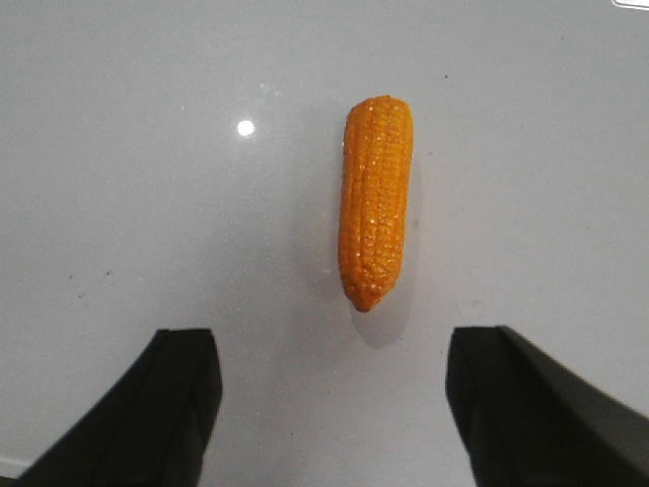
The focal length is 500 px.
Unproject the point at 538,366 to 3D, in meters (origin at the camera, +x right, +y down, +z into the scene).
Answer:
(0.039, 0.024, 0.090)

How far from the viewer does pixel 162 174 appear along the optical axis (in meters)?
0.345

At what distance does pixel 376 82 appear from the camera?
365 millimetres

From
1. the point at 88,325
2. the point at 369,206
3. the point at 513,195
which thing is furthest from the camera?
the point at 513,195

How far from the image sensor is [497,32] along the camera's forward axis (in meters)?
0.377

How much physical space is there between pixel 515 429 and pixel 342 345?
0.738ft

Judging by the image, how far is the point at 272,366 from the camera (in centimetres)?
30.0

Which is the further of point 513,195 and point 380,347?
point 513,195

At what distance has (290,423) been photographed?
11.40 inches

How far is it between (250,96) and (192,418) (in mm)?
306

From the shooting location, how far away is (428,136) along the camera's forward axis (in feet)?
1.146

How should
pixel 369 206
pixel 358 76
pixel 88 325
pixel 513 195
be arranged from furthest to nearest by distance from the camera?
pixel 358 76 → pixel 513 195 → pixel 88 325 → pixel 369 206

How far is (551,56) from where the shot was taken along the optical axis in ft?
1.210

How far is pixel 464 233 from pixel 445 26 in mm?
166

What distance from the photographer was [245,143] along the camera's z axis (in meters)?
0.352

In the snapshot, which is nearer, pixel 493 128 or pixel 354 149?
pixel 354 149

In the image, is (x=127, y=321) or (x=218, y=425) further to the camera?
(x=127, y=321)

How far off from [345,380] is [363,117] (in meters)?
0.159

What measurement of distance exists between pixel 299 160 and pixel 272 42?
103mm

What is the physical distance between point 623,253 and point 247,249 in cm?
23.8

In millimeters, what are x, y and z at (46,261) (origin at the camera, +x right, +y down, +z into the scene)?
(-178, 19, 325)

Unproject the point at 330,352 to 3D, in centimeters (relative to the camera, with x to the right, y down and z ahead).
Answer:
(0.5, 7.3, 30.2)

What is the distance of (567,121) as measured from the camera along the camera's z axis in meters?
0.350
